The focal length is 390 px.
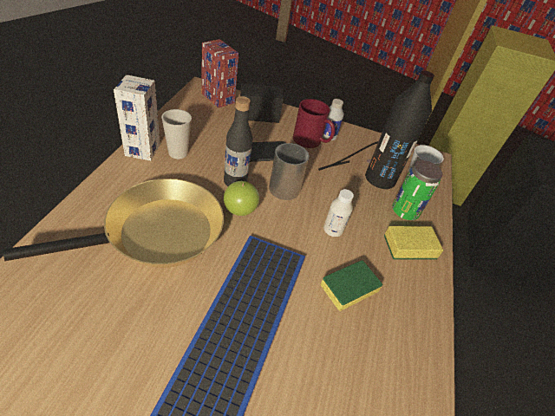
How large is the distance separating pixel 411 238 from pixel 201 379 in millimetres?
542

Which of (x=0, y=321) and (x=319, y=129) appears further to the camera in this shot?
(x=319, y=129)

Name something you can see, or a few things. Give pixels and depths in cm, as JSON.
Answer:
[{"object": "bottle", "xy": [339, 213], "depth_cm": 85.5}, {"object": "pan", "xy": [149, 225], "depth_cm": 84.6}, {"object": "keyboard", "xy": [233, 335], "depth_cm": 69.1}, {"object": "sponge", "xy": [413, 243], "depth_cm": 88.3}]

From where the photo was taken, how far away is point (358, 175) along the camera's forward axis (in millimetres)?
1079

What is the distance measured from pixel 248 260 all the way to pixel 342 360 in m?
0.264

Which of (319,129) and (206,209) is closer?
(206,209)

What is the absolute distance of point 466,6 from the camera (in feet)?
7.662

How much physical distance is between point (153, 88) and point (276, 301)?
22.30 inches

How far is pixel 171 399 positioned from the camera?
603mm

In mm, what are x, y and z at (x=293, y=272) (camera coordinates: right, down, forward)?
(33, 132, 801)

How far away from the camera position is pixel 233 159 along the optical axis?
0.904m

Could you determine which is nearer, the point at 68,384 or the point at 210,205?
the point at 68,384

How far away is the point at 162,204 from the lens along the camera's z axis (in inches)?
35.16

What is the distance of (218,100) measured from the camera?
1.188 metres

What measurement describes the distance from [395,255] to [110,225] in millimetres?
613

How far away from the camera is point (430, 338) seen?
76.2 centimetres

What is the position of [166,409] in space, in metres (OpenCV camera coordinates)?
(-0.168, 0.306, 0.592)

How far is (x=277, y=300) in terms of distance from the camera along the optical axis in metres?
0.751
